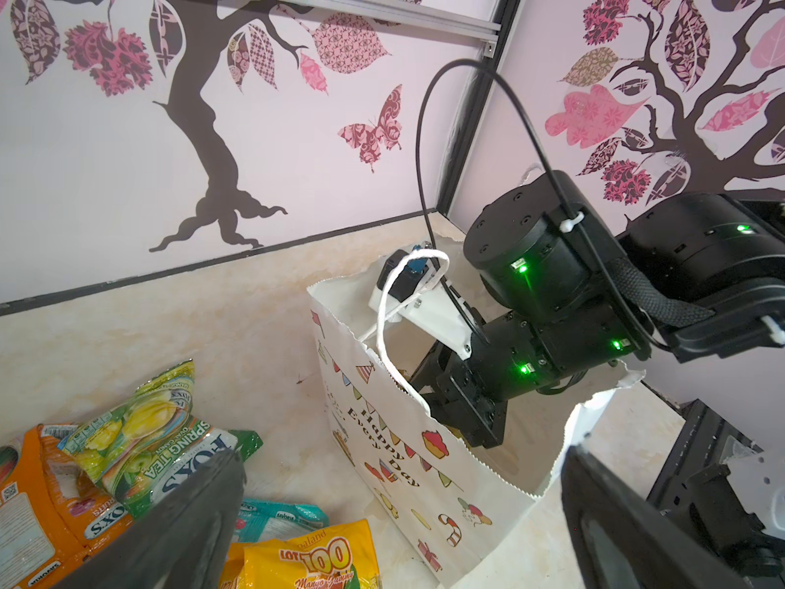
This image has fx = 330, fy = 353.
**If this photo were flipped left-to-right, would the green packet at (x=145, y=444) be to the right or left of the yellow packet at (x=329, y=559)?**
right

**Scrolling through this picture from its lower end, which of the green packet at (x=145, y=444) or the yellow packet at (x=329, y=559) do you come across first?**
the yellow packet

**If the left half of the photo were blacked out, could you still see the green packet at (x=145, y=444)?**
no

